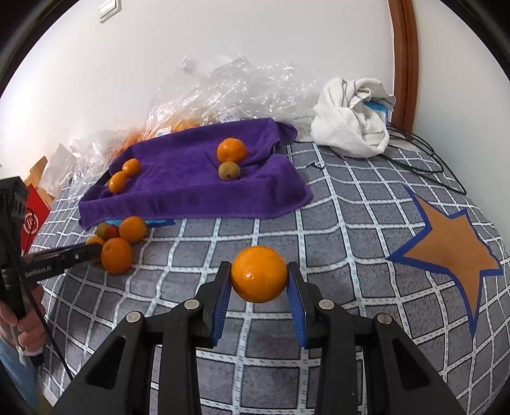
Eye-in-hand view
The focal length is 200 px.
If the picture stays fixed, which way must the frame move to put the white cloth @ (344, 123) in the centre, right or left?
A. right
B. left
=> A
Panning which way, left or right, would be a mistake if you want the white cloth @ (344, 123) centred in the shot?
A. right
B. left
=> B
